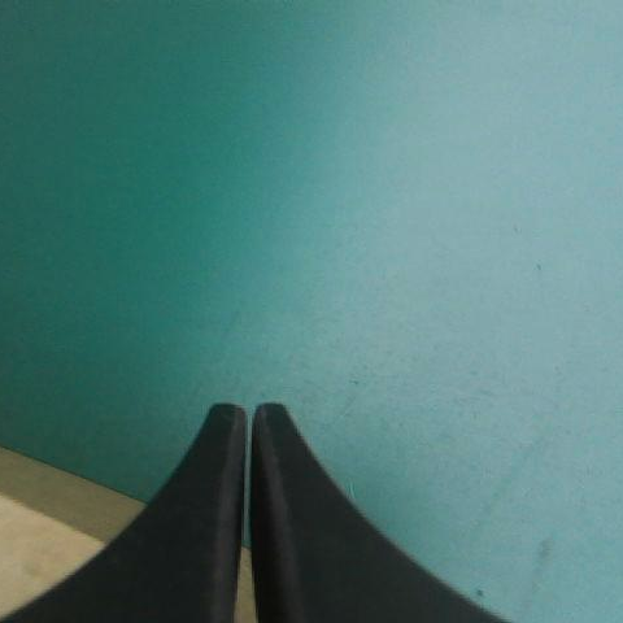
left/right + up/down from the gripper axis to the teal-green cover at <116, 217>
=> Left by 8.3 cm and down by 3.6 cm.
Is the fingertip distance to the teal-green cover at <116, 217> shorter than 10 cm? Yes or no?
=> No.
